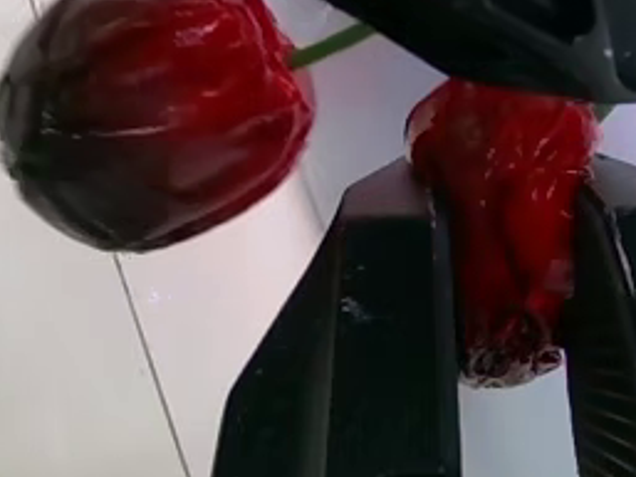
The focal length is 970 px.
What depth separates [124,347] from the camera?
12.73 inches

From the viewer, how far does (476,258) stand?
3.26 inches

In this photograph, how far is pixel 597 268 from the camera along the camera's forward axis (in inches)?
2.90

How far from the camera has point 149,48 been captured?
0.083 m

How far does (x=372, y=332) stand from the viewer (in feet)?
0.223

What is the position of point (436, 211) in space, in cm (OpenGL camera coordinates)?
(1.0, 0.2, -8.3)

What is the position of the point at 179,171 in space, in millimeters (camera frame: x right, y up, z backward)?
(-12, 6, -87)

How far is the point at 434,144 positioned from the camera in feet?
0.287

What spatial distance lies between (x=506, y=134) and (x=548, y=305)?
0.049 feet

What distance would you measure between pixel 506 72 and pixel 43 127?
0.140 ft

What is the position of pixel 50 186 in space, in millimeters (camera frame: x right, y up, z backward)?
(-25, 5, -92)

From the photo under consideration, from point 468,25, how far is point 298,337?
0.026m

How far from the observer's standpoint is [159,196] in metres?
0.089

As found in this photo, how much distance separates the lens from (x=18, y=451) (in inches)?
11.43

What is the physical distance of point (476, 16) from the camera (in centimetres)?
6.6
